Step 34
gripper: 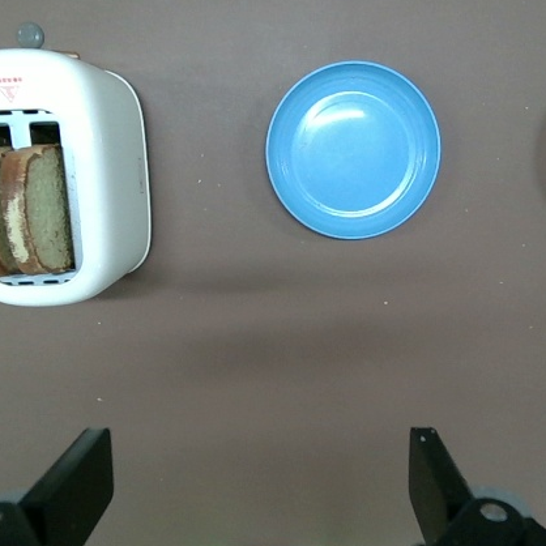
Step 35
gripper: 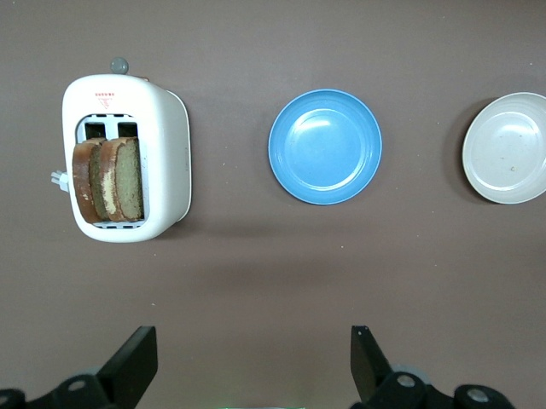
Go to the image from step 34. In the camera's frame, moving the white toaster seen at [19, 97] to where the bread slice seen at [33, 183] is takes 1.0in to the right, 2.9in down and 1.0in back.
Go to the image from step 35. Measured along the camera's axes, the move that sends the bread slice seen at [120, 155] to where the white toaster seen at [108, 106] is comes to 1.1in to the left, 2.6in up and 1.0in forward.
